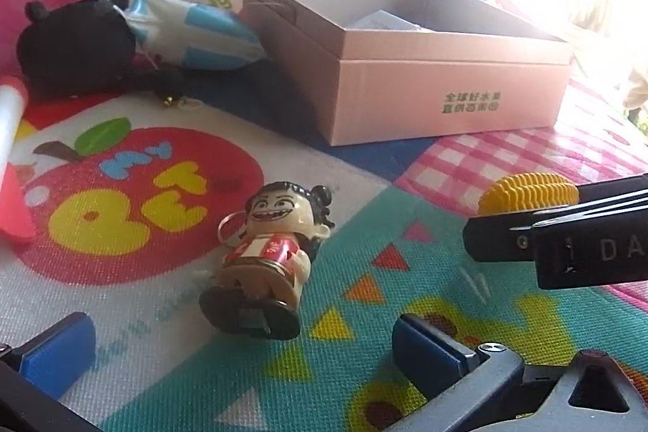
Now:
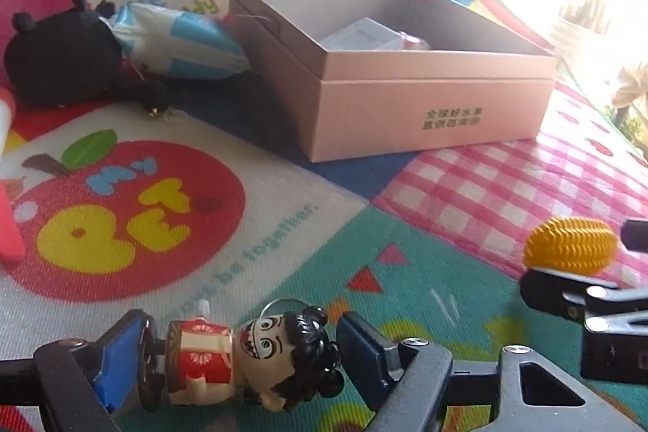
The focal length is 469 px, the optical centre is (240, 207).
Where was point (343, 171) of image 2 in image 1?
[363, 154]
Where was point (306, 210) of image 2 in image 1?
[327, 191]
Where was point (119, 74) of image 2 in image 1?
[133, 64]
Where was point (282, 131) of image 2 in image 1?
[300, 117]
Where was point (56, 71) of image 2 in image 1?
[69, 60]
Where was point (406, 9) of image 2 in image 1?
[419, 3]
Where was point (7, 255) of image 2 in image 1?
[17, 237]
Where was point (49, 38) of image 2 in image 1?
[62, 27]
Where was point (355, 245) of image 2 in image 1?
[380, 224]
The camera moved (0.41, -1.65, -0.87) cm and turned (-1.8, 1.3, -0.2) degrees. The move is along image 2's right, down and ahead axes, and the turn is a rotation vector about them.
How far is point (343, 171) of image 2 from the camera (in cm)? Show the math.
In image 1: (363, 154)
Lens distortion: small
With the camera's turn undone = (363, 154) rotated by (1.8, -1.3, 0.2) degrees = (352, 140)
Shift in y = 140 − 171 = -31 px
Pixels from centre = 140 − 207 = -67 px
Depth = (focal length × move down − pixels from centre × move ahead) ÷ shift = (469 × (-1.65) − (-67) × (-0.87)) ÷ (-31) = (-773.85 − 58.29) ÷ (-31) = -832.14 ÷ (-31) = 26.8 cm
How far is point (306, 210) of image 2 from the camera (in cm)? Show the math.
In image 1: (327, 191)
Lens distortion: small
With the camera's turn undone = (327, 191) rotated by (1.8, -1.3, 0.2) degrees = (316, 177)
Shift in y = 177 − 210 = -33 px
Pixels from centre = 177 − 207 = -30 px
Depth = (focal length × move down − pixels from centre × move ahead) ÷ shift = (469 × (-1.65) − (-30) × (-0.87)) ÷ (-33) = (-773.85 − 26.1) ÷ (-33) = -799.95 ÷ (-33) = 24.2 cm
